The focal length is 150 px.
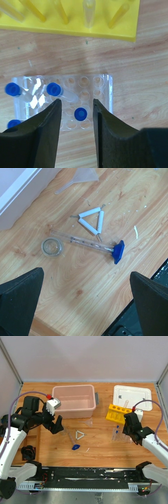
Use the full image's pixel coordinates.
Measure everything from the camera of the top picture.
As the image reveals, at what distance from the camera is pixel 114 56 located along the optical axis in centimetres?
22.5

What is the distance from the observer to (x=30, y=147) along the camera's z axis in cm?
6.2

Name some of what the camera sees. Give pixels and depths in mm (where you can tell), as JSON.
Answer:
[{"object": "clear rack", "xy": [101, 91]}, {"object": "yellow rack", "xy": [111, 32], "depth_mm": 208}]

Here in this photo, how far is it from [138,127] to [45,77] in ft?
0.54

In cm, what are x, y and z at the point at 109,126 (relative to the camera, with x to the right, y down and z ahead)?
(1.4, 2.3, 8.0)

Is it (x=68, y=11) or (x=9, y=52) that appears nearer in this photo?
(x=68, y=11)

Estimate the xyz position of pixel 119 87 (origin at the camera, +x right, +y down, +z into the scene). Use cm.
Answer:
(5.4, 0.5, 23.0)

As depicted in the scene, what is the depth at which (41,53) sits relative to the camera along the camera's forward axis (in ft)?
0.74

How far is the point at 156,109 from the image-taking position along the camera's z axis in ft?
0.76

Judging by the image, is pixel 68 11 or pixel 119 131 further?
pixel 68 11

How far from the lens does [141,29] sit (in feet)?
0.72

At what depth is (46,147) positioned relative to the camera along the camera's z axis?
89 mm

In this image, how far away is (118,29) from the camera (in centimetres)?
20.6

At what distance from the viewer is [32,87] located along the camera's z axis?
0.23 metres

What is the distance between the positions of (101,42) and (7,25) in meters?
0.14

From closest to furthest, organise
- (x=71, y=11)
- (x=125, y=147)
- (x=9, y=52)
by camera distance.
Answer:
1. (x=125, y=147)
2. (x=71, y=11)
3. (x=9, y=52)

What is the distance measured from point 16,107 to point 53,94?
0.11 meters

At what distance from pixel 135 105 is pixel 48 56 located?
153 millimetres
